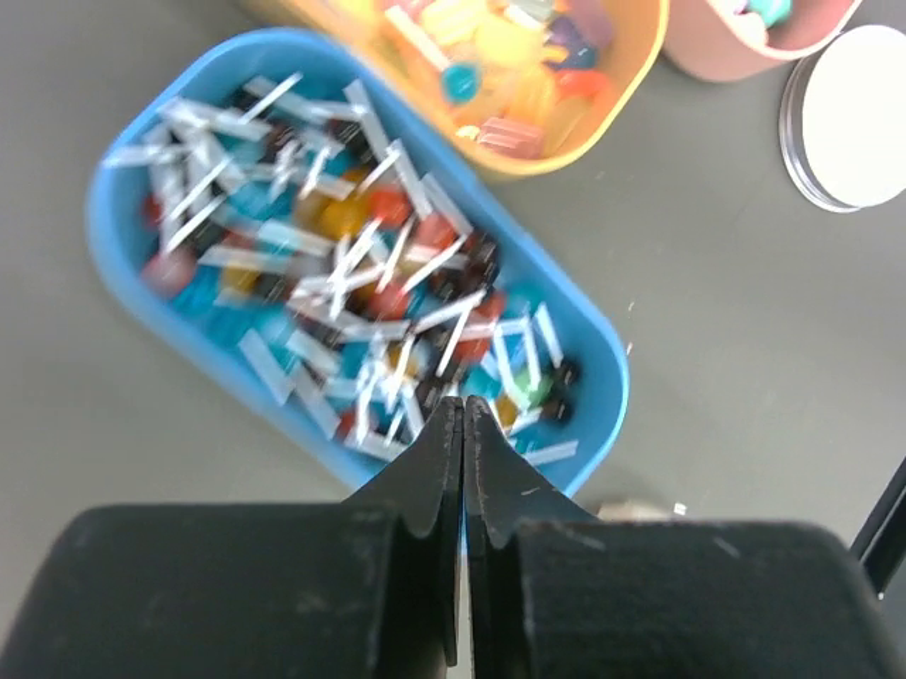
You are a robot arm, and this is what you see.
Left or right of the claw is the blue tray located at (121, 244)?

left

how far do I still have to push forward to be even with the blue tray

0.048m

